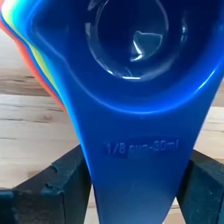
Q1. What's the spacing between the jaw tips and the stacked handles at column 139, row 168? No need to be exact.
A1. about 34 mm

